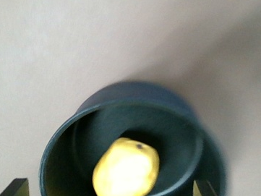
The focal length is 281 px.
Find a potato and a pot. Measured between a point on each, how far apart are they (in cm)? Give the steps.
Potato: at (125, 173), depth: about 27.4 cm
Pot: at (64, 154), depth: about 30.7 cm
Difference in the image plane: about 6.8 cm
Depth difference = 30.7 - 27.4 = 3.3 cm
Distance = sqrt(difference in the image plane^2 + depth difference^2) = sqrt(6.8^2 + 3.3^2) = 7.6 cm
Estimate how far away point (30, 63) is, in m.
0.315
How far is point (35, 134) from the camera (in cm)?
33.7
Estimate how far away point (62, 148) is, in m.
0.304
